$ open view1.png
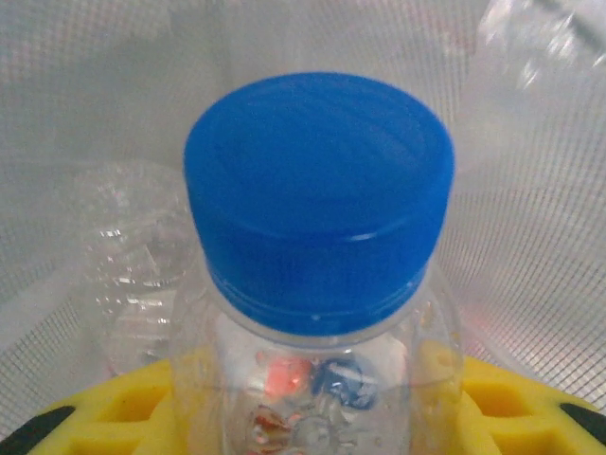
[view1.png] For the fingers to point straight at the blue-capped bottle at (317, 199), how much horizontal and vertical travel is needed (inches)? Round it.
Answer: right: 0, then up: 2
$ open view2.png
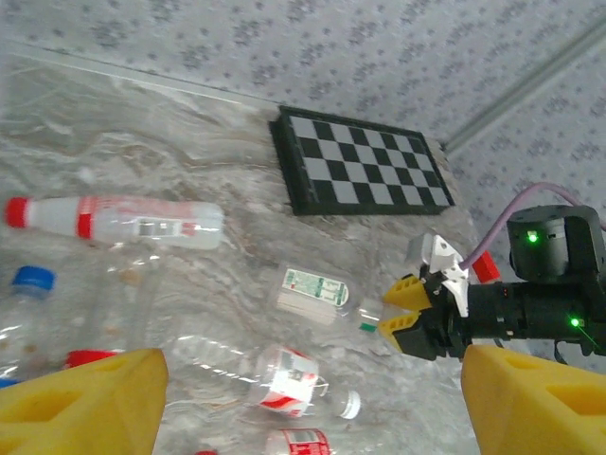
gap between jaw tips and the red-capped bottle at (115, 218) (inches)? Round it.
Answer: 14
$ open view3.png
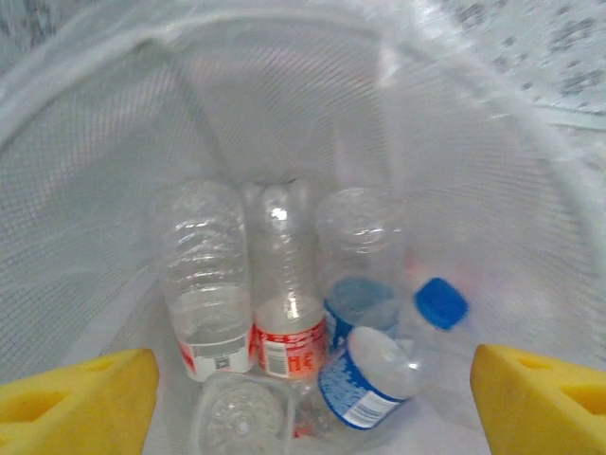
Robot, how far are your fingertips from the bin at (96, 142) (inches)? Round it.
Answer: 7
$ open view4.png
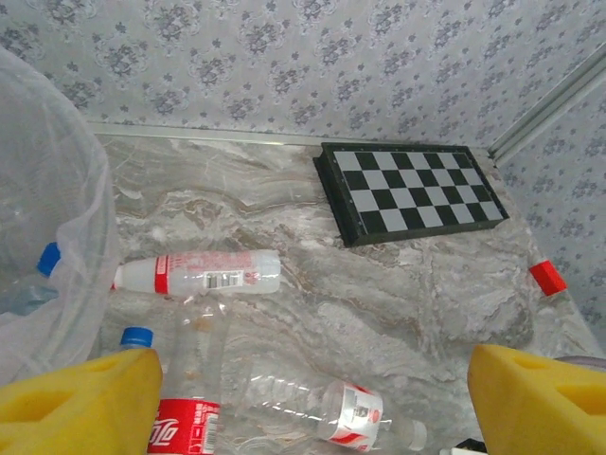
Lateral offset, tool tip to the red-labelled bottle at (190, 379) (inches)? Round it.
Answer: left: 5
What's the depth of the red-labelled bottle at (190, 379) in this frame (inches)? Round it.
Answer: 16
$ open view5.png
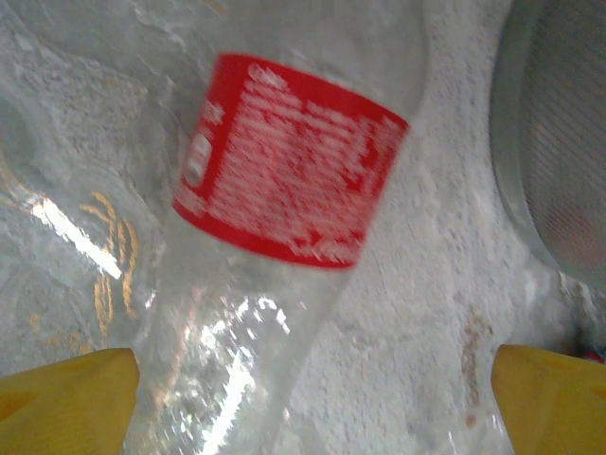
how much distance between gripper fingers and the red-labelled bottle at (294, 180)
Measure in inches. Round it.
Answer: 2
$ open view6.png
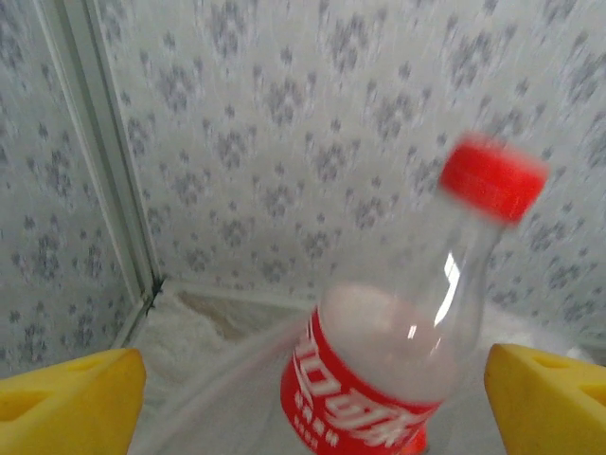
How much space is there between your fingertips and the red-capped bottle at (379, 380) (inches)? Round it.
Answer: 2
